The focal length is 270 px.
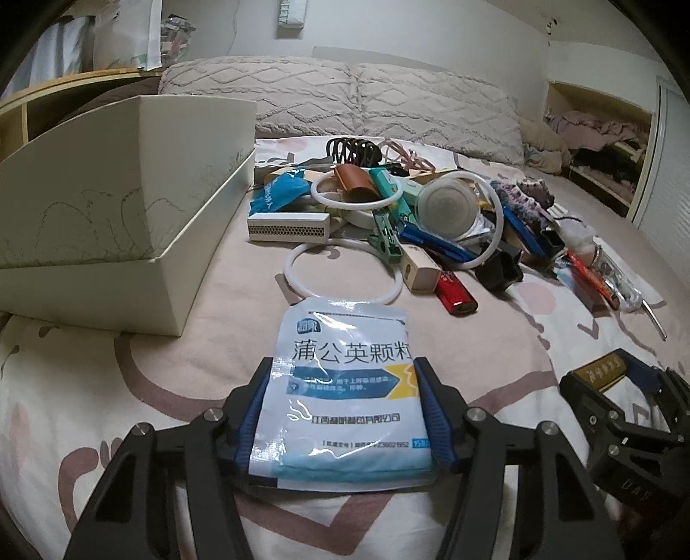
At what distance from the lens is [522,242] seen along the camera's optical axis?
8.56 inches

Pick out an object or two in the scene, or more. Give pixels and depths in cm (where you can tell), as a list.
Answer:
- red lighter [457, 297]: 16.0 cm
- open white box [108, 216]
- white-and-blue medicine sachet [341, 345]: 11.5 cm

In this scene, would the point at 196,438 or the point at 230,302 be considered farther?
the point at 230,302

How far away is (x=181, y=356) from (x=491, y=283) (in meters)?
0.205

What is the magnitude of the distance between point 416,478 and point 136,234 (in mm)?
147

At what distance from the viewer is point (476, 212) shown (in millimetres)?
191

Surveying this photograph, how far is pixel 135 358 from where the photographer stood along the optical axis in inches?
3.97

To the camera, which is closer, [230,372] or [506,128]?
[230,372]

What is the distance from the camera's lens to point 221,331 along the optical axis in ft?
0.430

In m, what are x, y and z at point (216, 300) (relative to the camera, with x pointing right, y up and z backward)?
(-0.076, -0.003, -0.149)

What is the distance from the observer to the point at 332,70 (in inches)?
24.60

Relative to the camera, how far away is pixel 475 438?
66 mm

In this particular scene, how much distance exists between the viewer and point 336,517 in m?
0.068

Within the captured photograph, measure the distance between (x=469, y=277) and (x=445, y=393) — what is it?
0.130 m

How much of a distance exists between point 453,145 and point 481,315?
2.535 ft

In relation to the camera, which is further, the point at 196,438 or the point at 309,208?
the point at 309,208

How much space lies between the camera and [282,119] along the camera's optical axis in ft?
1.959

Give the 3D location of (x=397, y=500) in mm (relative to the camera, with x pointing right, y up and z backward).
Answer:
(20, -74, -73)
